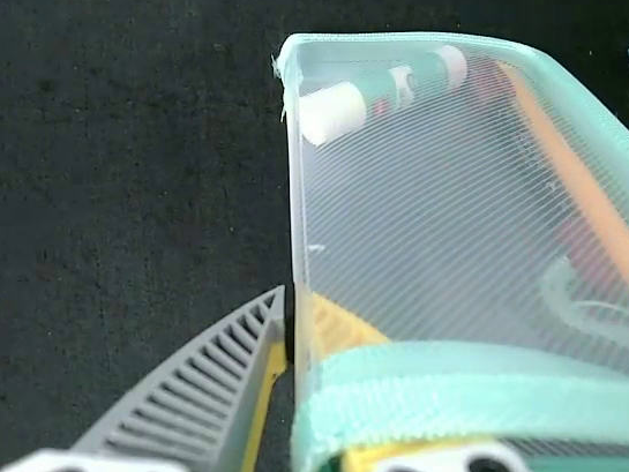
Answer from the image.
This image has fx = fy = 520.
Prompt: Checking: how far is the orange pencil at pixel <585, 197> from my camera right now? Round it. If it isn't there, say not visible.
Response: roughly 8 in

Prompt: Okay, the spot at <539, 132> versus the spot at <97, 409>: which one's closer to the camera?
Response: the spot at <539, 132>

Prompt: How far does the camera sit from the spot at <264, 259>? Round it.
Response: roughly 11 in

